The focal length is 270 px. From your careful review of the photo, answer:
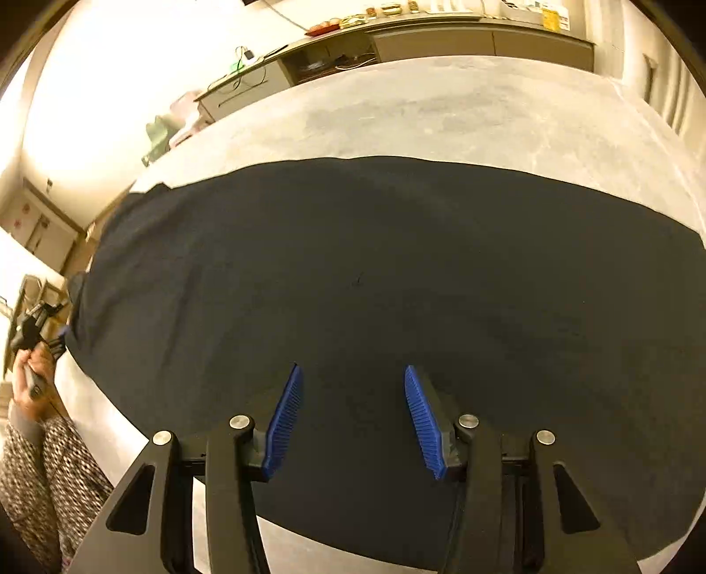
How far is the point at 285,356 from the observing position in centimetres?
15.4

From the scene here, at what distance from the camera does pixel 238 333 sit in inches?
6.73

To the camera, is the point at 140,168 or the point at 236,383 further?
the point at 140,168

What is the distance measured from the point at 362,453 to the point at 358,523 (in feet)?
0.130

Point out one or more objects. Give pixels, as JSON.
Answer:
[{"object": "tabletop", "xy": [397, 115]}, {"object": "long low cabinet", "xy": [433, 39]}, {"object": "patterned sleeve", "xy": [39, 476]}]

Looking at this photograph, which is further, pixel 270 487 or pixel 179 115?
pixel 179 115

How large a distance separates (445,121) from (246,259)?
0.224 metres

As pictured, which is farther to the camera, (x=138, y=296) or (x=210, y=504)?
(x=138, y=296)

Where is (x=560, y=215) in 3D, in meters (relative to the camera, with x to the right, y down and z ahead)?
(0.138, -0.054, 0.134)

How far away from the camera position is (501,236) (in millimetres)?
143

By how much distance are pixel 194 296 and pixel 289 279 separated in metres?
0.091

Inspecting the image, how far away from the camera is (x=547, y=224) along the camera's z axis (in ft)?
0.443

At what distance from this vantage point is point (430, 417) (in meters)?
0.079

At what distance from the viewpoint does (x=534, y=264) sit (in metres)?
0.129

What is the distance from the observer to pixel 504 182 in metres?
0.159

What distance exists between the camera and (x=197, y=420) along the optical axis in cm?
15.1

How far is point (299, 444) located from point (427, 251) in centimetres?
13.1

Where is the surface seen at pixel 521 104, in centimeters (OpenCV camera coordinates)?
(18.7, -21.3, 19.8)
